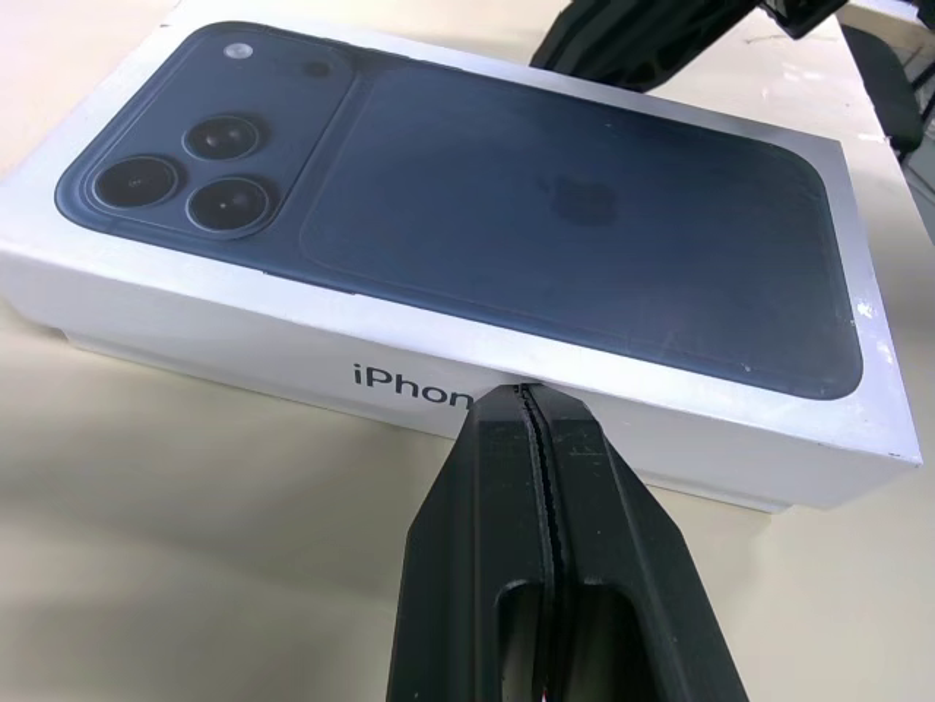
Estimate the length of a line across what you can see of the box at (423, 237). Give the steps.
True span: about 17.3 cm
Endpoints: (40, 148), (891, 346)
Apparent span = sqrt((891 - 40)^2 + (346 - 148)^2) = 874 px
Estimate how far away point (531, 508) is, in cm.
6.3
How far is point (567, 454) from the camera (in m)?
0.070
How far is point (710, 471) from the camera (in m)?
0.111
